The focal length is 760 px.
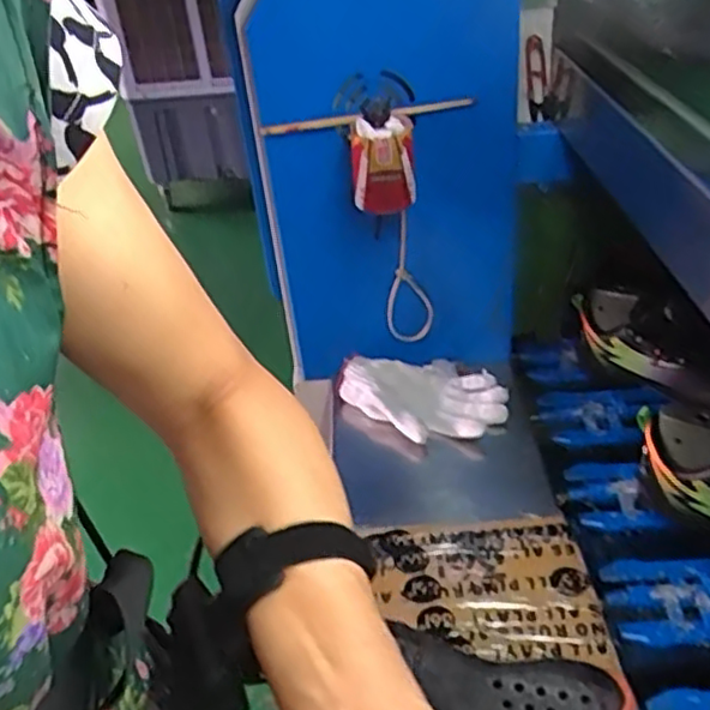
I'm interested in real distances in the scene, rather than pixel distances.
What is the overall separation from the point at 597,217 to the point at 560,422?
25.0cm

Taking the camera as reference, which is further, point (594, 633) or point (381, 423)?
point (381, 423)

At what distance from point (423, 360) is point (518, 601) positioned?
1.237 ft

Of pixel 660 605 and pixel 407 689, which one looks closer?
pixel 407 689

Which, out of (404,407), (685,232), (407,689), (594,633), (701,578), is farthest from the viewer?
(404,407)

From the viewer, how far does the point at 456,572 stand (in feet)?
2.345

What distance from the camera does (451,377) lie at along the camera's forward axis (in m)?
0.952

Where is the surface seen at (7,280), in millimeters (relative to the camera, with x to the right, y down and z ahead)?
(-110, -24, 241)

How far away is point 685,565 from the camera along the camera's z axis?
0.735 meters

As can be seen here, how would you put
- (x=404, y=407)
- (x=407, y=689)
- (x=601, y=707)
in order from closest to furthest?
1. (x=407, y=689)
2. (x=601, y=707)
3. (x=404, y=407)

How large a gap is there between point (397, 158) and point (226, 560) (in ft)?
1.712

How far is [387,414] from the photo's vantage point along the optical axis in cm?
89.3

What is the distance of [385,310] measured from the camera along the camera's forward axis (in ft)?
3.170

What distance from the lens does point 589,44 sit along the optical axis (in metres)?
0.806

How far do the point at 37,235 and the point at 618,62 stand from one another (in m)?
0.674

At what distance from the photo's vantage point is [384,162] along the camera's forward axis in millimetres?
776

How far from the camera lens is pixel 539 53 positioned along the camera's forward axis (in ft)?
2.686

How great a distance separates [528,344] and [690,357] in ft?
0.753

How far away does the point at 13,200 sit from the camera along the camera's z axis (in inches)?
9.20

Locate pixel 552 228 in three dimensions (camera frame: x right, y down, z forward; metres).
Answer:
(0.249, -0.160, 0.957)

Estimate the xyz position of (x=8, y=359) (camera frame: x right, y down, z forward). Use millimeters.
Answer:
(-106, 1, 232)

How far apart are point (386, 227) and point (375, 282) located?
0.258ft

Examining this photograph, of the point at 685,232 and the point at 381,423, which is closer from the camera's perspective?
the point at 685,232
